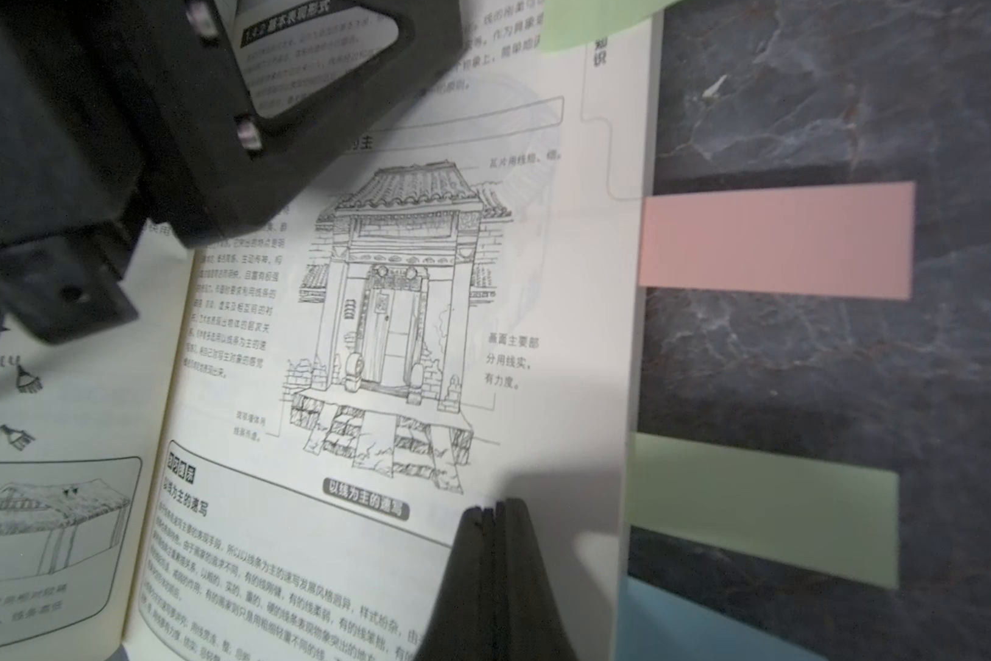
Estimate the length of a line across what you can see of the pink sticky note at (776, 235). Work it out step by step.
True size ~ 2.0 cm
Edge pixels: (775, 292), (778, 189)
Size in the image = sqrt((778 - 775)**2 + (292 - 189)**2) = 103 px
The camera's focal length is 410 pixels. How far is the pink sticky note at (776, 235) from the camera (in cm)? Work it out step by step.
Depth = focal length * true size / size in the image = 410 * 2.0 / 103 = 8.0 cm
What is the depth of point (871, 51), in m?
0.091
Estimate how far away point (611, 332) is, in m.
0.098
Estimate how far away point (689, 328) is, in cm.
9.9
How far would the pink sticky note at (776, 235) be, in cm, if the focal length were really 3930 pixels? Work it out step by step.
Depth = focal length * true size / size in the image = 3930 * 2.0 / 103 = 76.3 cm
